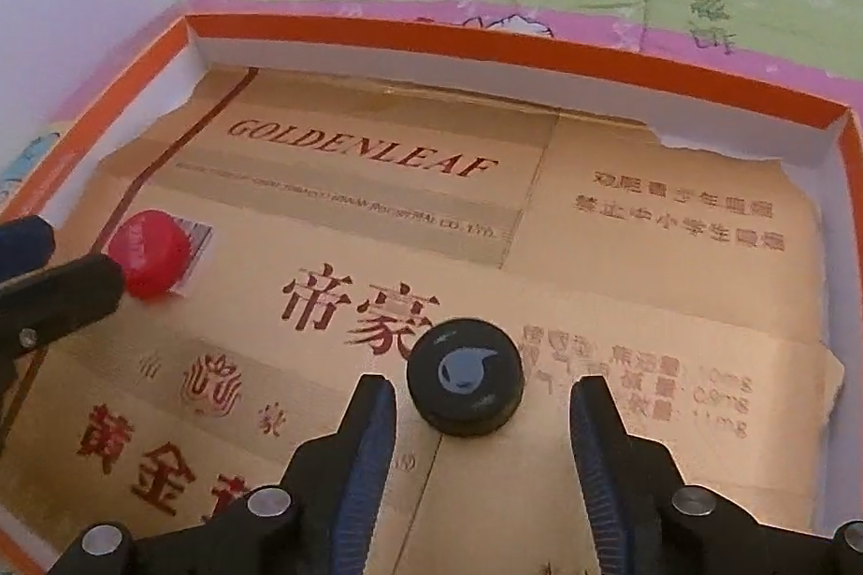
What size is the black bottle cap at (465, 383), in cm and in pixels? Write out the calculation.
Physical span ≈ 3.0 cm
Edge pixels: (456, 319), (474, 435)
Span in the image = sqrt((474 - 456)^2 + (435 - 319)^2) = 117 px
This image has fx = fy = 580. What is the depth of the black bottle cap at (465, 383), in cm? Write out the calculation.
Distance = focal length * physical span / span in the image = 580 * 3.0 / 117 = 14.9 cm
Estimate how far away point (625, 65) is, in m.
0.200
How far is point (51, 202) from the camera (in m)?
0.188
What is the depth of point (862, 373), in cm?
13.3
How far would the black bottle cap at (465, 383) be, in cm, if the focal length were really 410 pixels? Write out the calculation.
Distance = focal length * physical span / span in the image = 410 * 3.0 / 117 = 10.5 cm
